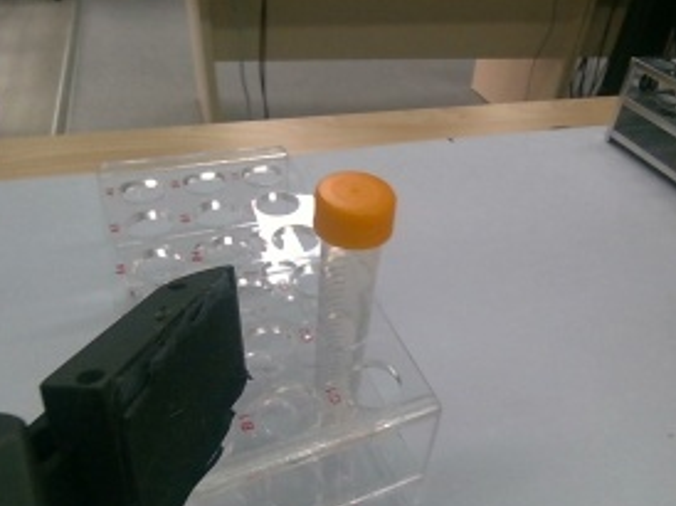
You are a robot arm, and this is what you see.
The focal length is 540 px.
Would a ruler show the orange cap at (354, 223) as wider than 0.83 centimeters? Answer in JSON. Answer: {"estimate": true}
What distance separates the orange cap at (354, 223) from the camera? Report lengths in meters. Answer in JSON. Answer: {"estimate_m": 0.131}
